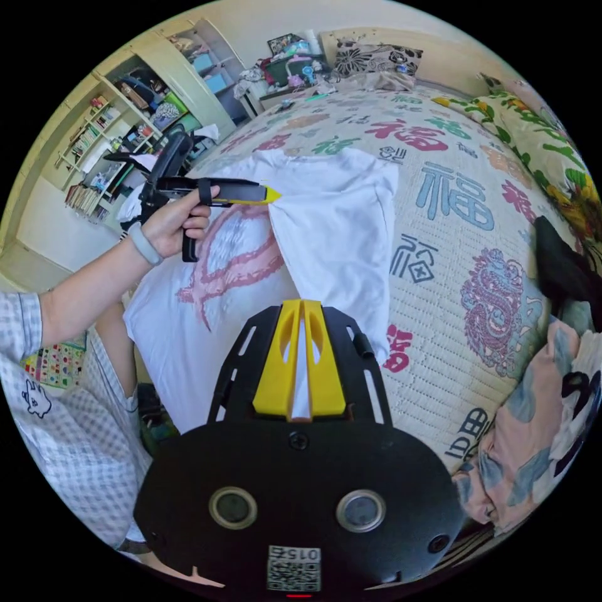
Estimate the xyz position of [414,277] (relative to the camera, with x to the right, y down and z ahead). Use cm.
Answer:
(12.9, -3.4, 17.9)

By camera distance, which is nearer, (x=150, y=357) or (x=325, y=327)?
(x=325, y=327)

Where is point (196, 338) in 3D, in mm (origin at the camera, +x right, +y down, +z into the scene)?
(-173, 52, 255)

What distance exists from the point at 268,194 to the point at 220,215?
163mm

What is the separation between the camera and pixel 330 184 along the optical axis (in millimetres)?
247

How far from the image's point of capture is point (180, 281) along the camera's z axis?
308 mm

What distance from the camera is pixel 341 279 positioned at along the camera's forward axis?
0.658ft

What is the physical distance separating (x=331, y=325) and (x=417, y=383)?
0.136 m

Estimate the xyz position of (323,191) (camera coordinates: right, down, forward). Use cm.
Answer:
(3.3, -18.2, 24.4)

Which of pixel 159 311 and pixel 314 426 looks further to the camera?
pixel 159 311

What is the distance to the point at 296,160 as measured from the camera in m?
0.293

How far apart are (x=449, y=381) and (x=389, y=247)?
168 millimetres

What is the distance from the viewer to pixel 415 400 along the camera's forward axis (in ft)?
0.477

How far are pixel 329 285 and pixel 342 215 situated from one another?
0.345ft

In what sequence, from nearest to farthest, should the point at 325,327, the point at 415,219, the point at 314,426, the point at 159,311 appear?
the point at 314,426 → the point at 325,327 → the point at 415,219 → the point at 159,311

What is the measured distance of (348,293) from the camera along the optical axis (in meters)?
0.194

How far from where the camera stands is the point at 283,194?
0.272 metres

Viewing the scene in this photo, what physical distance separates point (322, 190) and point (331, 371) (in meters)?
0.277

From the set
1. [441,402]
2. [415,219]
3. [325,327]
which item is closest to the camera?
[325,327]

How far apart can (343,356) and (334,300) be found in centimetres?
12.2

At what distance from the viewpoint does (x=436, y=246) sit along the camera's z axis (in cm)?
17.7

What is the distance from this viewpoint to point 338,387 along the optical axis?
0.065 m

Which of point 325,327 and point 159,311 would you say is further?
point 159,311
